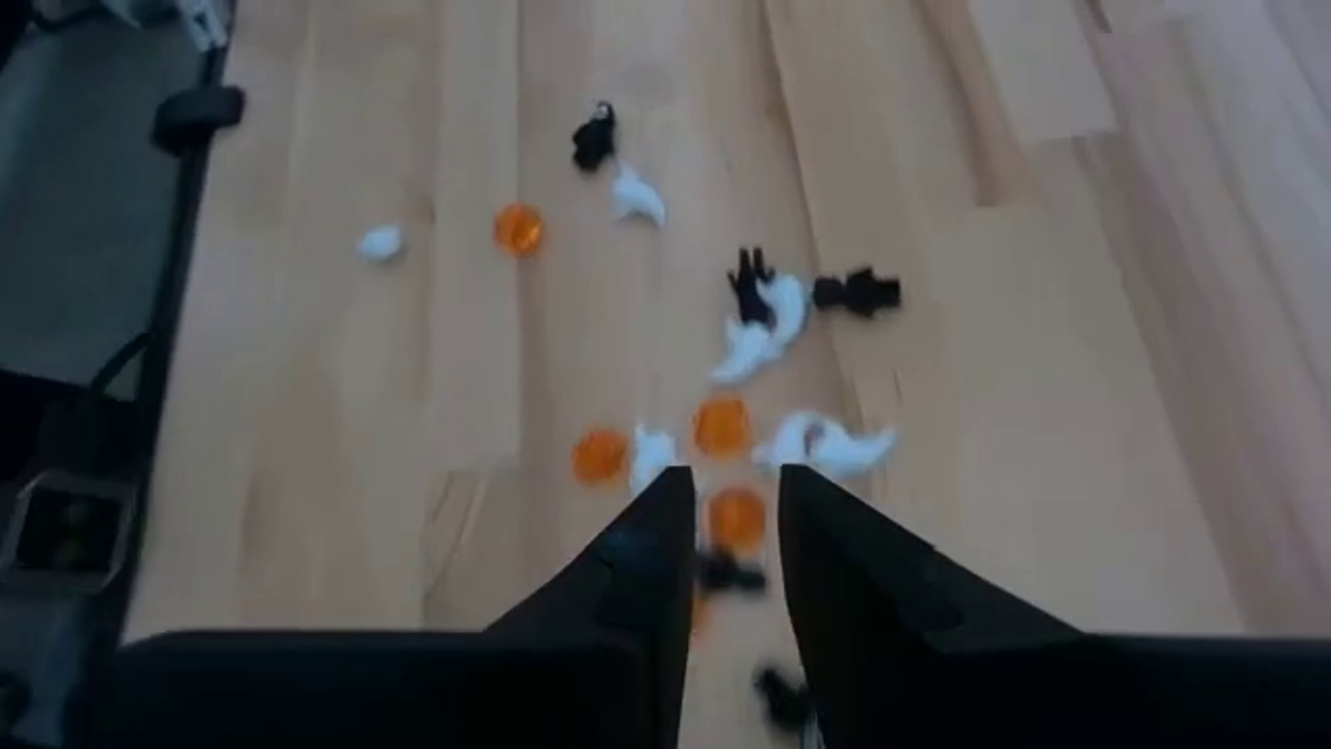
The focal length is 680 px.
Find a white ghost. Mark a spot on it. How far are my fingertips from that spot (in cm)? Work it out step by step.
Where the fingertips would meet: pixel (734, 492), depth ≈ 10.9 cm
White ghost: pixel (639, 200), depth ≈ 31.7 cm
Forward = object depth - fingertip depth = 31.7 - 10.9 = 20.8 cm
Right of the fingertips ≈ -2.4 cm
Down from the fingertips ≈ -10.0 cm
Total distance = √(forward² + right² + down²) = √(20.8² + (-2.4)² + (-10.0)²) = 23.2 cm
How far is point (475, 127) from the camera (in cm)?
36.4
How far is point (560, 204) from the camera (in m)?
0.334
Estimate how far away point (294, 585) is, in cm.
29.5
